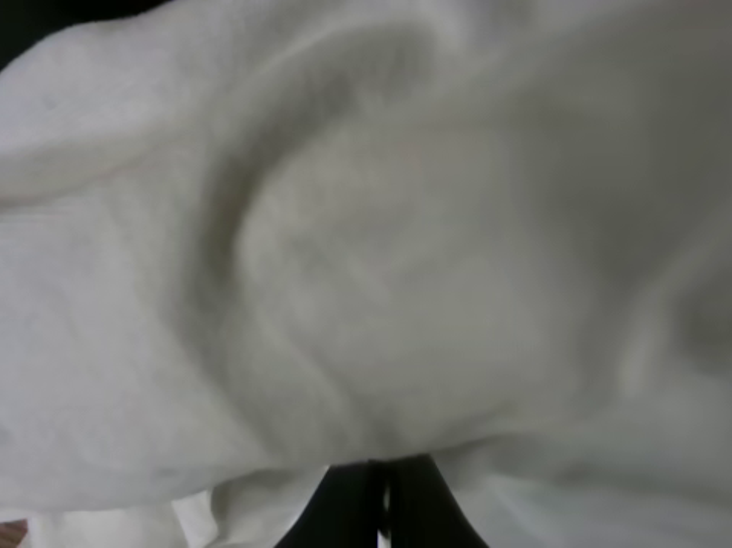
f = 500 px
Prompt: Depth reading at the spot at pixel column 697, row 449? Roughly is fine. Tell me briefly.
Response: Roughly 85 mm from the viewpoint.

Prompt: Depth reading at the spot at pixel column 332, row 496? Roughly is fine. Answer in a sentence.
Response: Its depth is about 67 mm.

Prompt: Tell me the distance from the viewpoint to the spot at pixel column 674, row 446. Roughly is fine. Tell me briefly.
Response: Roughly 85 mm.

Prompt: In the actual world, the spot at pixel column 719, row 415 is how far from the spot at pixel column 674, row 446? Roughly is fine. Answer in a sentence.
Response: My estimate is 9 mm.

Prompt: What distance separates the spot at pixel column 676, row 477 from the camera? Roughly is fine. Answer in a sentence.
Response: I'd estimate 88 mm.

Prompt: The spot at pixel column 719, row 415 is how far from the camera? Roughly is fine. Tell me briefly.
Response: Roughly 82 mm from the viewpoint.

